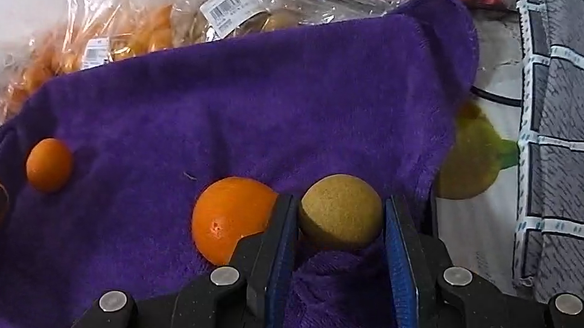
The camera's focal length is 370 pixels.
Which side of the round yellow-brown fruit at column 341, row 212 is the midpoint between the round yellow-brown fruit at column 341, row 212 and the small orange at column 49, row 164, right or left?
left
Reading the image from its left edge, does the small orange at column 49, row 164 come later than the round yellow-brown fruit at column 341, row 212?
no
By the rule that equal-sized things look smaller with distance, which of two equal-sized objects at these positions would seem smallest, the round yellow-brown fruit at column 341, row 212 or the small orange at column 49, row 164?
the small orange
